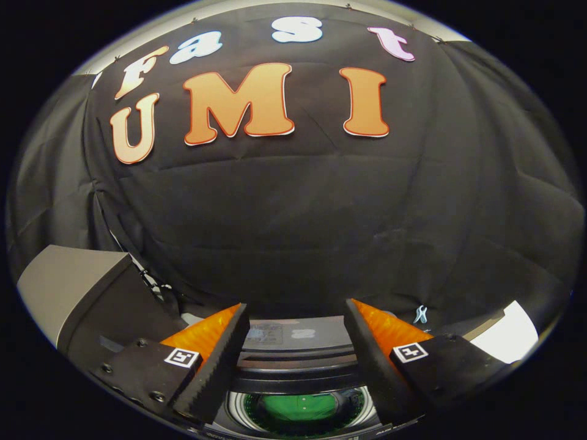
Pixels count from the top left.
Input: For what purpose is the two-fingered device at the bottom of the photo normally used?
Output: Gripping and picking up objects
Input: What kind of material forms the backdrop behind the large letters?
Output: Dark, wrinkled fabric
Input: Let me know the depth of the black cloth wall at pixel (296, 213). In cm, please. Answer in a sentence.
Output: It's about 71.5 centimetres away.
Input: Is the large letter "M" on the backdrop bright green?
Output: No, the letter "M" is orange.
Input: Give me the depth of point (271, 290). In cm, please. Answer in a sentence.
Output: It's about 90.9 centimetres away.
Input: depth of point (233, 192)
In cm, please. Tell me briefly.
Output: Maybe 68.8 centimetres.
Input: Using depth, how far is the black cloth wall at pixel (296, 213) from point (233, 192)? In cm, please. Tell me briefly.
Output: roughly 24.0 centimetres
